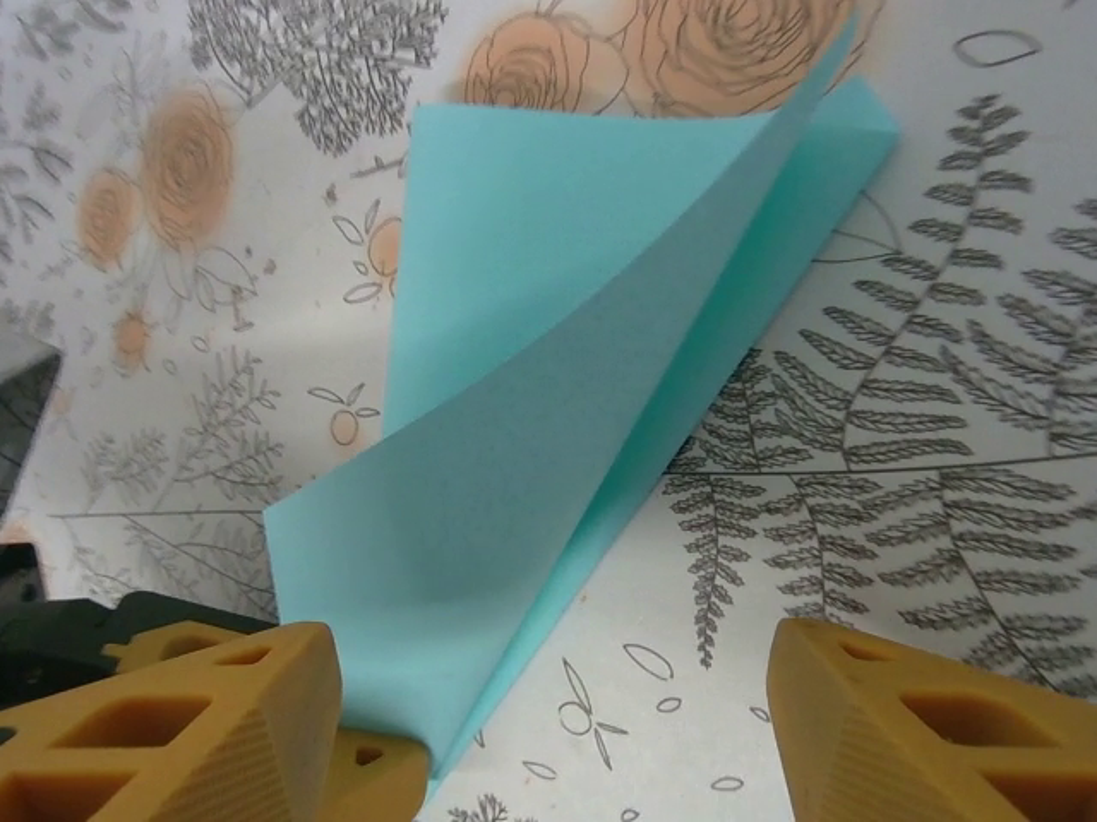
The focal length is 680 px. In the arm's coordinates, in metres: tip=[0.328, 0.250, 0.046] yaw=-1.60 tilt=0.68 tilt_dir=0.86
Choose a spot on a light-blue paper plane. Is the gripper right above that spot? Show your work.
Light-blue paper plane: pixel (595, 264)
Where the gripper would land: (646, 594)
Error right in the image ≈ -0.008 m
Error up in the image ≈ 0.058 m
Image right, in the arm's axes = (cos(yaw), sin(yaw)) = (cos(-1.60), sin(-1.60)) = (-0.029, -1.000)
Image up, in the arm's axes = (-sin(yaw), cos(yaw)) = (1.000, -0.029)
Move = error right × image right + error up × image up = -0.008 × (-0.029, -1.000) + 0.058 × (1.000, -0.029) = (0.058, 0.006) m
Target = tip + move = (0.328, 0.250) + (0.058, 0.006) = (0.386, 0.256) m
Length of the move = √(0.058² + 0.006²) = 0.058 m
Lined up (within 0.02 m)? 0.058 ≥ 0.02, so no
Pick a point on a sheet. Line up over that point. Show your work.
Sheet: pixel (885, 478)
Where the gripper would land: (646, 594)
Error right in the image ≈ 0.037 m
Error up in the image ≈ 0.023 m
Image right, in the arm's axes = (cos(yaw), sin(yaw)) = (cos(-1.60), sin(-1.60)) = (-0.029, -1.000)
Image up, in the arm's axes = (-sin(yaw), cos(yaw)) = (1.000, -0.029)
Move = error right × image right + error up × image up = 0.037 × (-0.029, -1.000) + 0.023 × (1.000, -0.029) = (0.022, -0.038) m
Target = tip + move = (0.328, 0.250) + (0.022, -0.038) = (0.350, 0.212) m
Length of the move = √(0.022² + (-0.038)²) = 0.044 m
Lined up before moving (within 0.02 m)? 0.044 ≥ 0.02, so no
